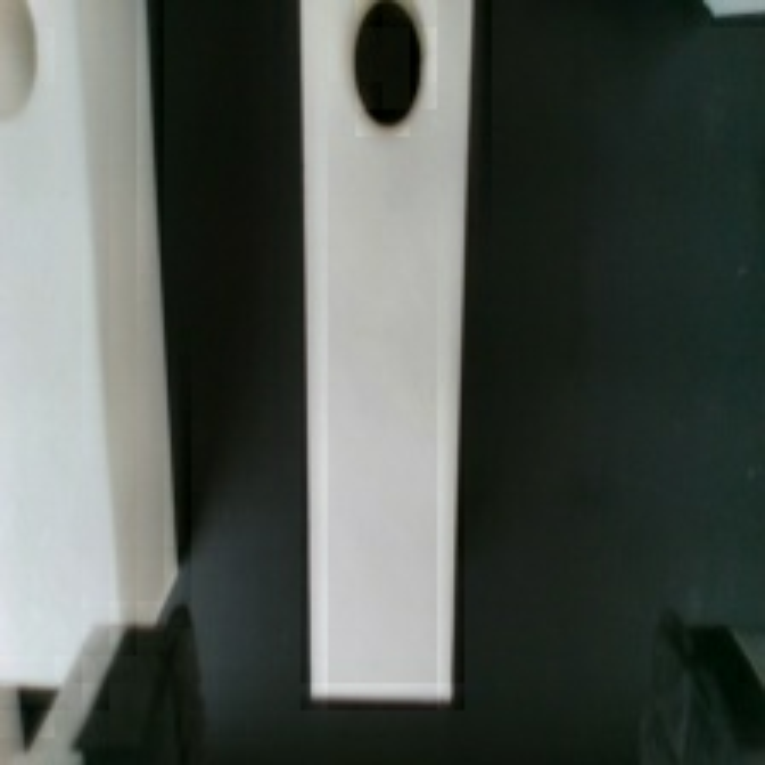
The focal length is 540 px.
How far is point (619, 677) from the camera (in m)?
0.149
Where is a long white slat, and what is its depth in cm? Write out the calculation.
Location: (387, 411)
Opposite edges: (309, 351), (459, 351)
Apparent size = 459 − 309 = 150 px
True size ≈ 3.0 cm
Depth = focal length × true size / apparent size = 540 × 3.0 / 150 = 10.8 cm
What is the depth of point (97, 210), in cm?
10.6
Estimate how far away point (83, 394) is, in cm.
10.9
